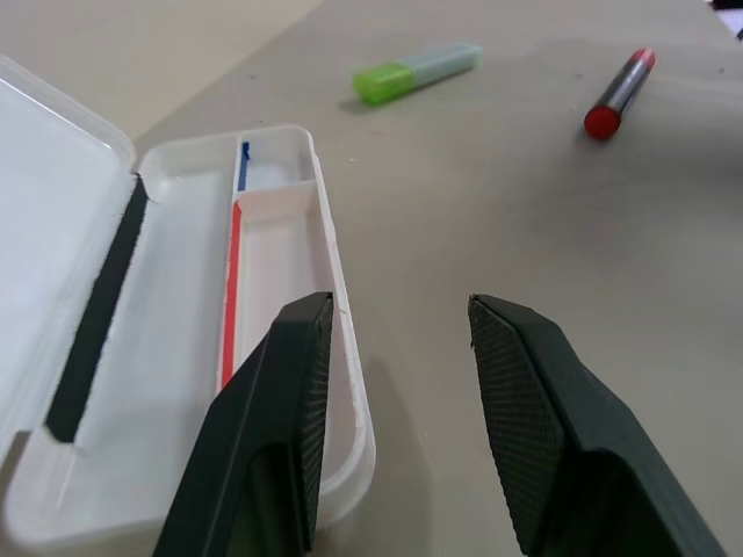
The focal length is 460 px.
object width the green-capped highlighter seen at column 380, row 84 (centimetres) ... 2.0
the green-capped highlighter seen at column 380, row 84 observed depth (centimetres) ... 27.5
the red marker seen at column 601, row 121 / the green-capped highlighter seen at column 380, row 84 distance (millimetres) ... 127
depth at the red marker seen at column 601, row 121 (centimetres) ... 24.3
